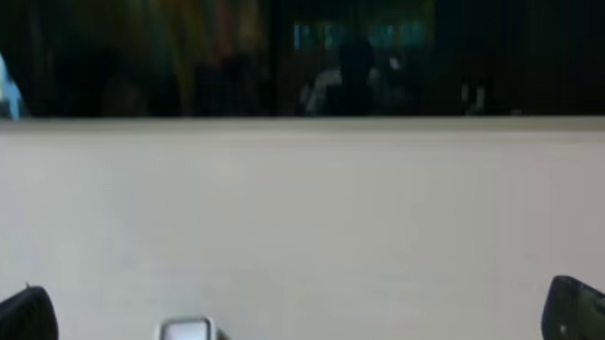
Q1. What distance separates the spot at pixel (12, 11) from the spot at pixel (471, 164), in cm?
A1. approx. 73.2 cm

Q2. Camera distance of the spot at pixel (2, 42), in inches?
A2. approx. 29.3 in

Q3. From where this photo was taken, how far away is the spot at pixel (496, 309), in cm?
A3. approx. 72.5 cm

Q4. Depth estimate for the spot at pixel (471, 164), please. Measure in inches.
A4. approx. 27.0 in

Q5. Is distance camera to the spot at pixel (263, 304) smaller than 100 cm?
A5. yes

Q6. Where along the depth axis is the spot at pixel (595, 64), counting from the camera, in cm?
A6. approx. 65.9 cm

